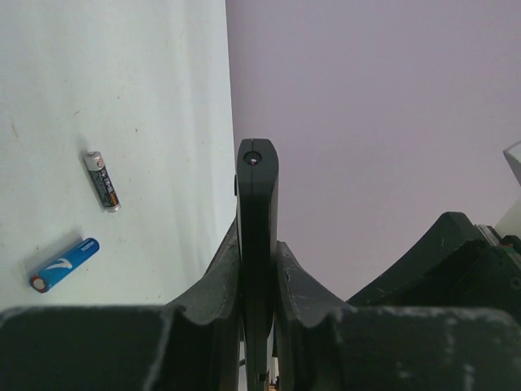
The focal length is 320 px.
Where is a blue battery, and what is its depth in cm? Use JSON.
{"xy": [42, 280], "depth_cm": 15.6}
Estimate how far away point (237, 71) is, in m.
0.65
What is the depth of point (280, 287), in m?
0.09
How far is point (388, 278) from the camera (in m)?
0.18
